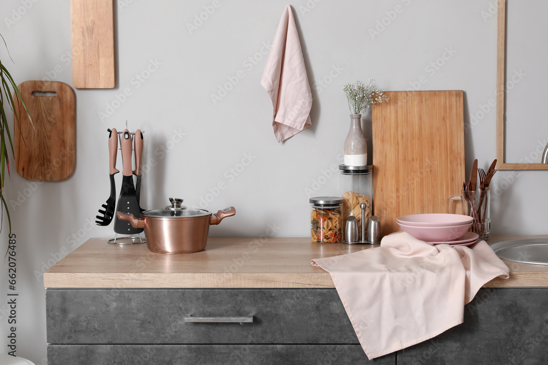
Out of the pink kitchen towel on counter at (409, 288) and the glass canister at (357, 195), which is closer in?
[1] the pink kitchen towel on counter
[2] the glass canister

1

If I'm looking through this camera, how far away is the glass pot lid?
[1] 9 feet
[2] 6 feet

2

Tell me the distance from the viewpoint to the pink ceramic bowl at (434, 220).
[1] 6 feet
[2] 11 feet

1

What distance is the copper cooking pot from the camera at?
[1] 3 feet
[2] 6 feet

2

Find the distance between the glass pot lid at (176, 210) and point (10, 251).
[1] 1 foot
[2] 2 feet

2

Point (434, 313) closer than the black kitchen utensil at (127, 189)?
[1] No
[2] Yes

2

